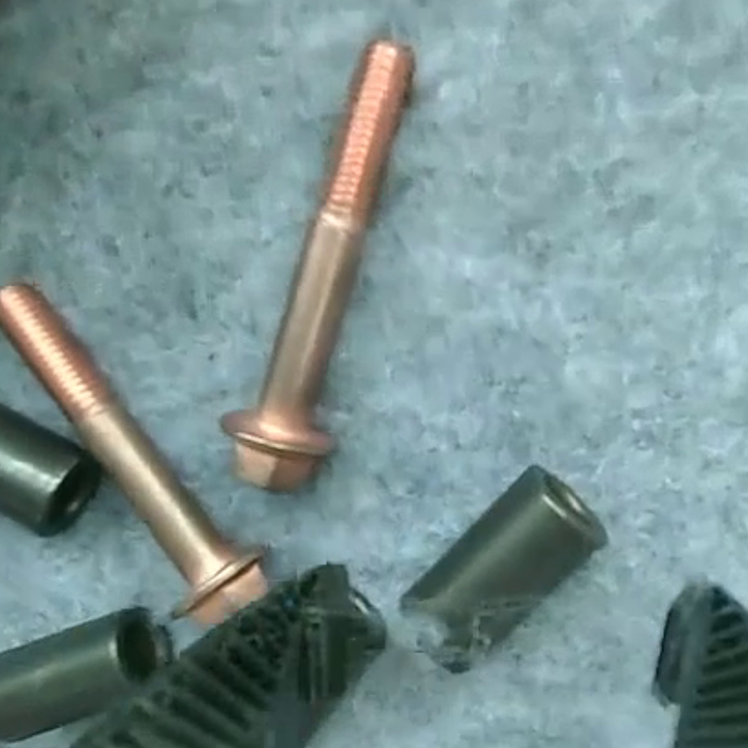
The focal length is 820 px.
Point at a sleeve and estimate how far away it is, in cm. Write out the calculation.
Position in the image: (506, 565)
Opposite edges: (464, 535), (535, 606)
Apparent size = √((535 − 464)² + (606 − 535)²) = 100 px
Physical size ≈ 1.7 cm
Depth = focal length × physical size ÷ apparent size = 820 × 1.7 ÷ 100 = 13.9 cm
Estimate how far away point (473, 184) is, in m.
0.140
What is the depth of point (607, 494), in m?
0.147
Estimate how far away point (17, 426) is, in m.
0.154
